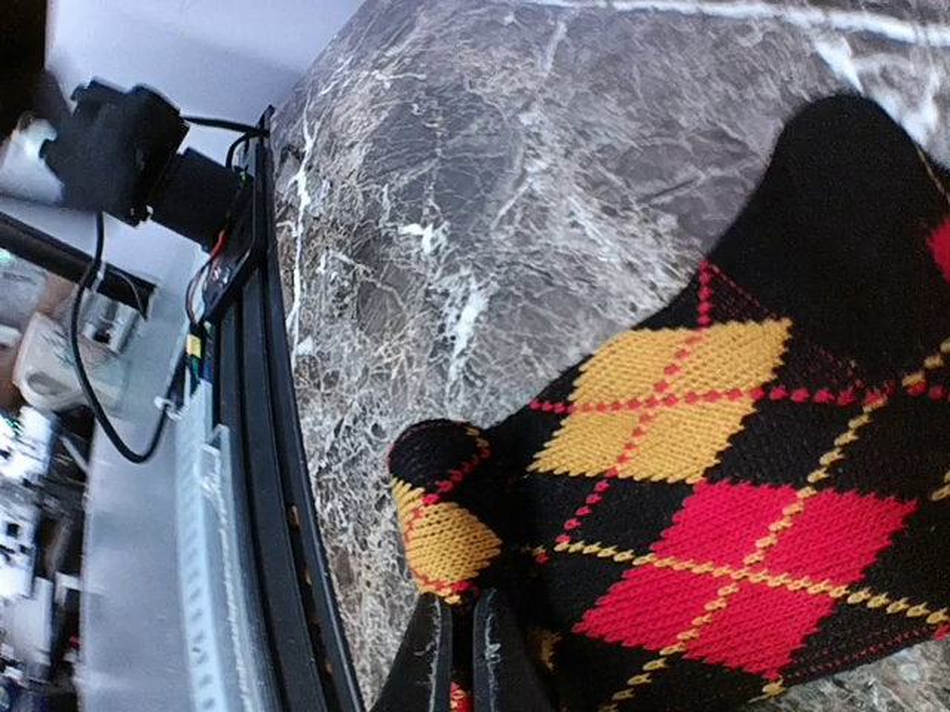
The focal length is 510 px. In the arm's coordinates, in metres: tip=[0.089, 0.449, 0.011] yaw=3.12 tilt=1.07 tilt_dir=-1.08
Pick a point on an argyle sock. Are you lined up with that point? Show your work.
Argyle sock: pixel (707, 522)
Spot straight below the gripper: (500, 610)
Gap right in the image ≈ 0.049 m
Gap up in the image ≈ 0.014 m
Image right, in the arm's axes = (cos(yaw), sin(yaw)) = (cos(3.12), sin(3.12)) = (-1.000, 0.022)
Image up, in the arm's axes = (-sin(yaw), cos(yaw)) = (-0.022, -1.000)
Move = gap right * image right + gap up * image up = 0.049 * (-1.000, 0.022) + 0.014 * (-0.022, -1.000) = (-0.049, -0.013) m
Target = tip + move = (0.089, 0.449) + (-0.049, -0.013) = (0.040, 0.436) m
Distance to move = sqrt((-0.049)^2 + (-0.013)^2) = 0.051 m
Lined up (within 0.02 m)? 0.051 >= 0.02, so no
